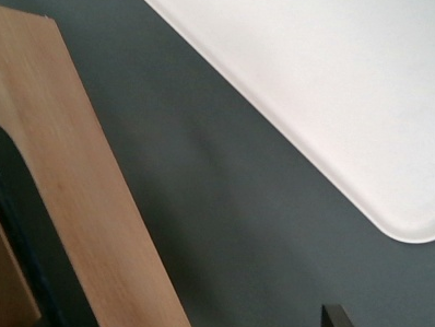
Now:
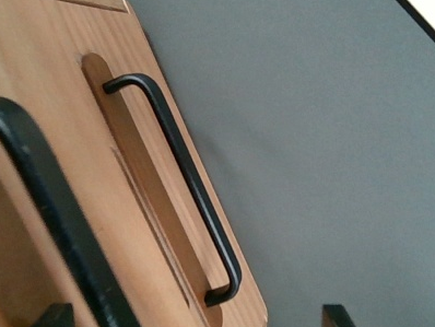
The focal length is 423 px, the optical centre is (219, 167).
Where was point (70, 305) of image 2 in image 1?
on the gripper
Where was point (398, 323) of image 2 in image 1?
out of view
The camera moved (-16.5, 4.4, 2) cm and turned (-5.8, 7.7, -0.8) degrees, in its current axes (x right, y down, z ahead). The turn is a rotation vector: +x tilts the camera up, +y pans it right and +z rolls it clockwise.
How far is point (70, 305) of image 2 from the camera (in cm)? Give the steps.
Same point in image 1: it moves with the camera, so can't triangulate
Estimated depth ≈ 13.8 cm
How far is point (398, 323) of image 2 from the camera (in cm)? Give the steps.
Same point in image 1: out of view, so can't triangulate
Estimated depth ≈ 41.3 cm
